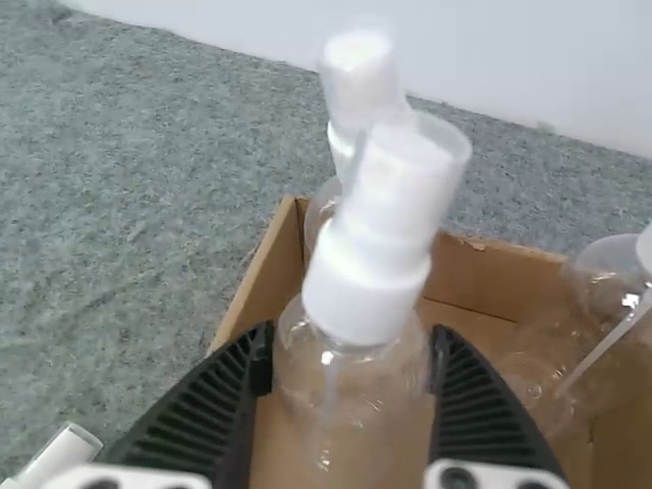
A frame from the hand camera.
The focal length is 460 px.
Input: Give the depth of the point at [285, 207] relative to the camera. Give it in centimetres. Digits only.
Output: 19.8
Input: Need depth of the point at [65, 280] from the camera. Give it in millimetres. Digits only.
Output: 224
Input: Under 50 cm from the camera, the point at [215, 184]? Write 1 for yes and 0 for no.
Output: 1
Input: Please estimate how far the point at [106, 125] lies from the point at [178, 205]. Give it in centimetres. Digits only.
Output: 8.3
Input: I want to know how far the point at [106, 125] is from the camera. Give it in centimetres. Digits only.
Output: 28.6
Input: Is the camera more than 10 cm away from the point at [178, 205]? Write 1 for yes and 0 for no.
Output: 1
